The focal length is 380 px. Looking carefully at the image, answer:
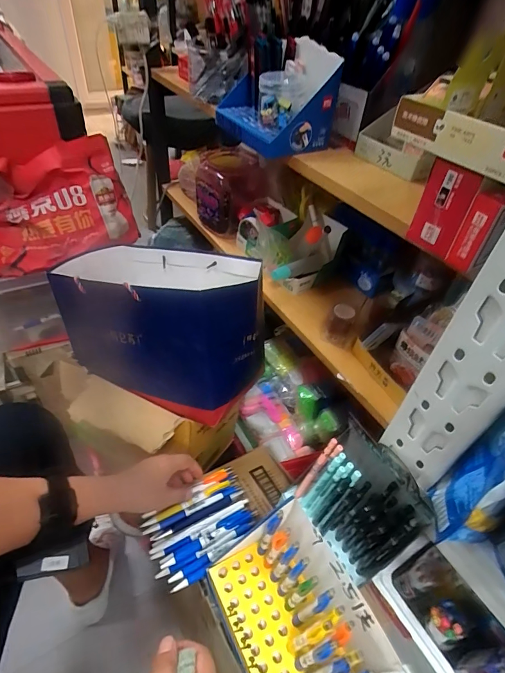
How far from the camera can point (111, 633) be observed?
727mm

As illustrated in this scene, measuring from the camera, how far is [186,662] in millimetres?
340

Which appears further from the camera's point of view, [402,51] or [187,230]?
[187,230]

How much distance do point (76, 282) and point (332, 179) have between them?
37.6 centimetres

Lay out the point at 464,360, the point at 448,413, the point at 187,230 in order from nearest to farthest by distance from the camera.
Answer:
1. the point at 464,360
2. the point at 448,413
3. the point at 187,230

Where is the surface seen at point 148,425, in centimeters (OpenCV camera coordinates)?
(-15.6, 13.3, 56.8)

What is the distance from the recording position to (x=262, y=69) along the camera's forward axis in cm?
52.5

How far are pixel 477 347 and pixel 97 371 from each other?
523mm

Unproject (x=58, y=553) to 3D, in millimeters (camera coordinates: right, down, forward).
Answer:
(-199, 223, 389)

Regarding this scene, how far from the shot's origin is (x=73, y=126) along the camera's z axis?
2.164ft

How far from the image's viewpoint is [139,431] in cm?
56.6

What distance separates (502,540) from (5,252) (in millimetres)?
831

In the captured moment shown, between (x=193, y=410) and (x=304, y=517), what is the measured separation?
0.714 feet

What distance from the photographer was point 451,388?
1.152 feet

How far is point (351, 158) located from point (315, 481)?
44.7 centimetres

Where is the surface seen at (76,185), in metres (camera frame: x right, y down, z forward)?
(-0.310, -0.265, 0.667)

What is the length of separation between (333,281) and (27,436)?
60.8 centimetres

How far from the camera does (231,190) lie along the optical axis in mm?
791

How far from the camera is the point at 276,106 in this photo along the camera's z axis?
1.736ft

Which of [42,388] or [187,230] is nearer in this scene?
[42,388]

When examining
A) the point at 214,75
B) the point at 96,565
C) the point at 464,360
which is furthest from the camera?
the point at 96,565

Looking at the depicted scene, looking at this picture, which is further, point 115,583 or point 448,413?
point 115,583

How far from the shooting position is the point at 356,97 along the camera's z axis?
51.3 centimetres
